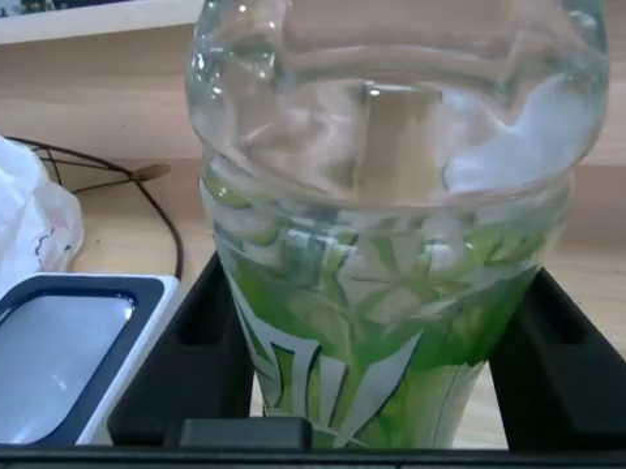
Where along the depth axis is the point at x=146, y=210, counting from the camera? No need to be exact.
Depth: 44 centimetres.
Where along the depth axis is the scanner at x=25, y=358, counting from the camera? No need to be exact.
Depth: 19 centimetres.
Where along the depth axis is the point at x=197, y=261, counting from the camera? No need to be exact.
Depth: 36 centimetres.
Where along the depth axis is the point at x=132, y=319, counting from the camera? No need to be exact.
Depth: 19 centimetres.
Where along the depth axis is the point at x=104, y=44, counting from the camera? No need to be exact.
Depth: 48 centimetres.
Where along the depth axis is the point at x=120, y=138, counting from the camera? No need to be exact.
Depth: 55 centimetres.
